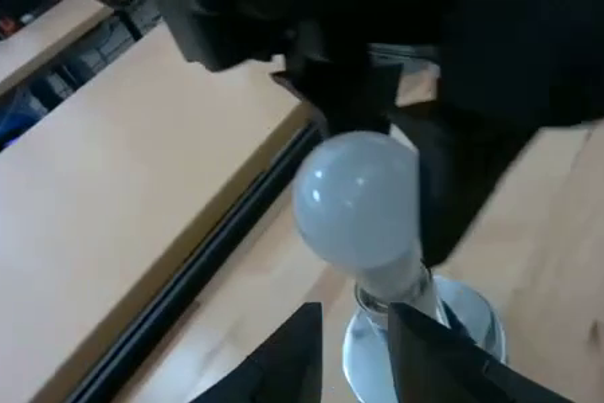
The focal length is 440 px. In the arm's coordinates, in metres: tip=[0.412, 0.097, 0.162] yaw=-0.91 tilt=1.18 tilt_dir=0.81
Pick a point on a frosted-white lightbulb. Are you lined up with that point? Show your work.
Frosted-white lightbulb: at (361, 202)
Going straight down, the gripper lands: below the picture
Offset right in the picture ≈ 0.004 m
Offset up in the picture ≈ 0.057 m
Picture right, in the arm's axes = (cos(yaw), sin(yaw)) = (cos(-0.91), sin(-0.91)) = (0.614, -0.790)
Picture up, in the arm's axes = (-sin(yaw), cos(yaw)) = (0.790, 0.614)
Move = offset right · picture right + offset up · picture up = 0.004 · (0.614, -0.790) + 0.057 · (0.790, 0.614) = (0.047, 0.032) m
Goal = tip + move = (0.412, 0.097) + (0.047, 0.032) = (0.459, 0.129) m
Length of the move = √(0.047² + 0.032²) = 0.057 m
Lined up (within 0.02 m)? 0.057 ≥ 0.02, so no
